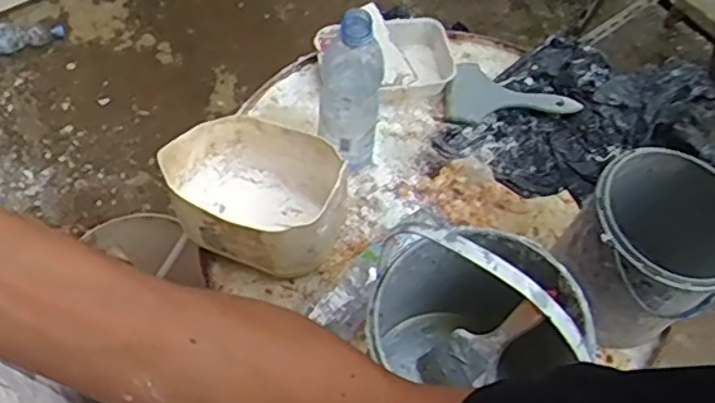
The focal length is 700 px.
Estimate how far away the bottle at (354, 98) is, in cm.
76.1
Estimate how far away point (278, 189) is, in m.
0.691
